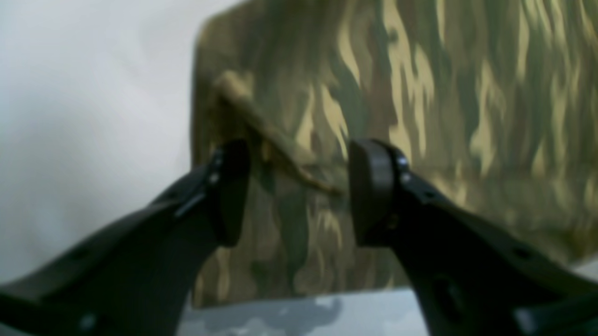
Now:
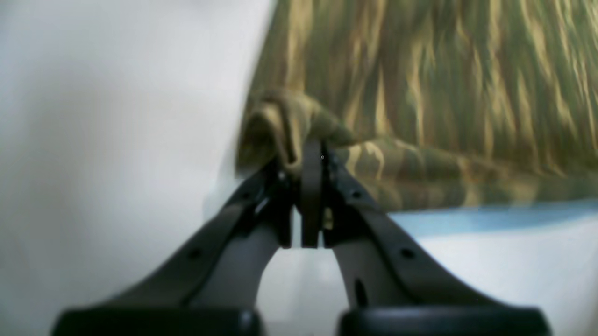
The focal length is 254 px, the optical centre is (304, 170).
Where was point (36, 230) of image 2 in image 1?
out of view
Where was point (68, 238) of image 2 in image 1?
out of view
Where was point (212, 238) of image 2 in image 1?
on the gripper
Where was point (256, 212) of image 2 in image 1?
on the gripper
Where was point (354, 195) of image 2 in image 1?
on the gripper
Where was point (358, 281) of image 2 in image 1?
on the gripper
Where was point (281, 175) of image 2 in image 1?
on the gripper
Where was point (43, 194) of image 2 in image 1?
out of view
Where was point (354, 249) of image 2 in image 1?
on the gripper
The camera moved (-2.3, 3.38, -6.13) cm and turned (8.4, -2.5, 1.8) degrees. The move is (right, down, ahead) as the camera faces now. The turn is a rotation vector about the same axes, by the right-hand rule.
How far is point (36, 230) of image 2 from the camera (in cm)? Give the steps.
Same point in image 1: out of view, so can't triangulate
Depth ≈ 16.9 cm
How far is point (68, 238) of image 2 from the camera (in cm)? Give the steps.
Same point in image 1: out of view, so can't triangulate
Depth ≈ 17.1 cm
